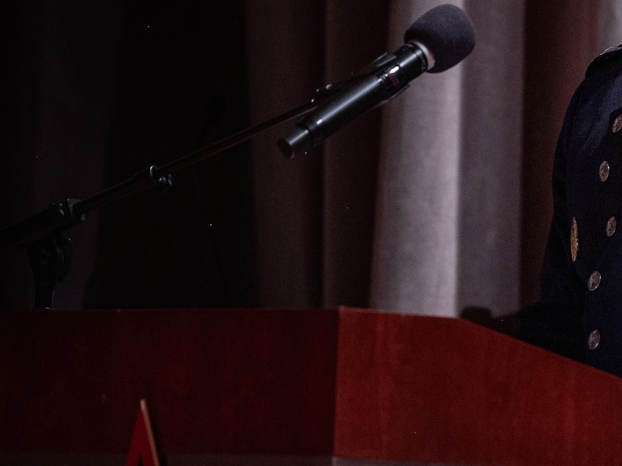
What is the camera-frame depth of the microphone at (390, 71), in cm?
543.1
